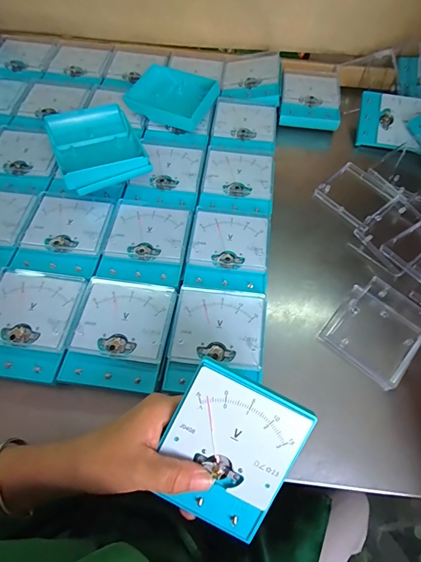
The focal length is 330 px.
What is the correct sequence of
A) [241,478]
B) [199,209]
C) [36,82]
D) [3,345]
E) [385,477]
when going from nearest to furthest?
1. [241,478]
2. [385,477]
3. [3,345]
4. [199,209]
5. [36,82]

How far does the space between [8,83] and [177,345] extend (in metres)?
0.53

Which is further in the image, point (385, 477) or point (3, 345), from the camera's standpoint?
point (3, 345)

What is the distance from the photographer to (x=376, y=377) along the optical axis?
36.2 centimetres

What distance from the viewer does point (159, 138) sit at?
50.1 centimetres

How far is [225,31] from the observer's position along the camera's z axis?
0.56 meters

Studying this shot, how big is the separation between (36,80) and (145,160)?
30.8 cm

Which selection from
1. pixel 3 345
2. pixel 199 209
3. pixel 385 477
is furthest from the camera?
pixel 199 209

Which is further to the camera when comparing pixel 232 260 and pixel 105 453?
pixel 232 260

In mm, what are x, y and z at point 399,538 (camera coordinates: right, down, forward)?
(436, 590, 736)

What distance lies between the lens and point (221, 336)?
0.35 metres

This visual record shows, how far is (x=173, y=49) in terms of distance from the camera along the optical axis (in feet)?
1.96

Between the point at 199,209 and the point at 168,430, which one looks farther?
the point at 199,209

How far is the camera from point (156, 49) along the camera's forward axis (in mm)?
602

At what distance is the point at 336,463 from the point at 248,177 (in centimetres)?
36.1

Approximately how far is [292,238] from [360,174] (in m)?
0.17

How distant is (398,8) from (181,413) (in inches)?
27.11

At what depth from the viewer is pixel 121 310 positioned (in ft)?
1.22

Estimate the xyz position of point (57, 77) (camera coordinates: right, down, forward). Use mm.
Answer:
(-258, -347, 567)

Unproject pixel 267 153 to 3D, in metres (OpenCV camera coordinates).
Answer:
(0.086, -0.190, 0.476)

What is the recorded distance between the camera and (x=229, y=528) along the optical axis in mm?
261

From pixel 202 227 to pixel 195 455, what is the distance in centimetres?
25.9

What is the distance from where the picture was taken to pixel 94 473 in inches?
9.89
